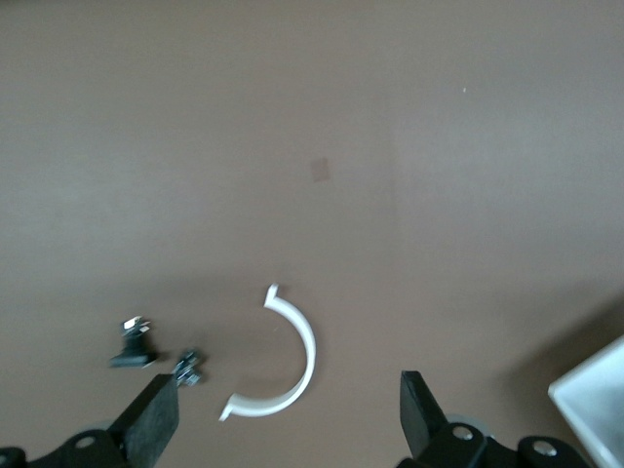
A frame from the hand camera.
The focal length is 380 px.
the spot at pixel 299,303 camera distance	518 mm.
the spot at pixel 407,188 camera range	504 mm.
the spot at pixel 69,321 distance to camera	528 mm.
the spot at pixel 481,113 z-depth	494 mm.
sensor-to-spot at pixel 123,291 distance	524 mm.
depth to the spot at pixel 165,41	499 mm.
